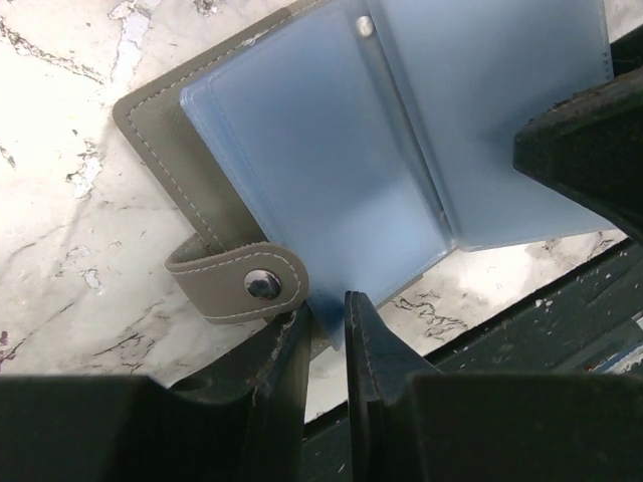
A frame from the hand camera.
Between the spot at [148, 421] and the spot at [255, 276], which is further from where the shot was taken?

The spot at [255, 276]

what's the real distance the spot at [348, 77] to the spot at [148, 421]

11.7 cm

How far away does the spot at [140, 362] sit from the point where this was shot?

14.3 cm

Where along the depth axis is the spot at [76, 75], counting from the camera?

11.9 cm

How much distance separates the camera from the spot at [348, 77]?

13.0 cm

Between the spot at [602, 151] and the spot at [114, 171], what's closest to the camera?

The spot at [602, 151]

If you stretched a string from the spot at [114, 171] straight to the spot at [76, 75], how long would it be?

2.6 cm

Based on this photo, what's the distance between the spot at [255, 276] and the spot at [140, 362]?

5.8 cm

